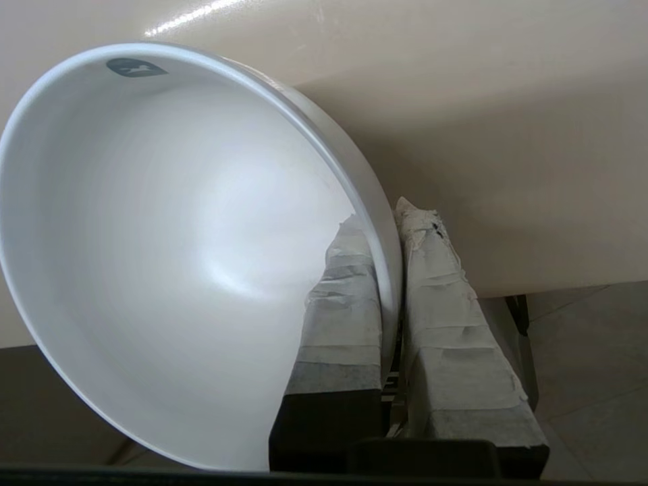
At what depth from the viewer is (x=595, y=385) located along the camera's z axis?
1202 mm

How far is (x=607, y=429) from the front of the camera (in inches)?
48.85

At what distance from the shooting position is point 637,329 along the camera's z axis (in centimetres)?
110.3

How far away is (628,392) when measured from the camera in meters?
1.196

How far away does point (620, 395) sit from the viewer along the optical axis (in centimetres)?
120.1

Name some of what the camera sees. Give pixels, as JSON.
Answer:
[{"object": "counter", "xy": [559, 136]}, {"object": "dish", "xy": [175, 235]}]

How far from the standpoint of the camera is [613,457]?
1.267 m
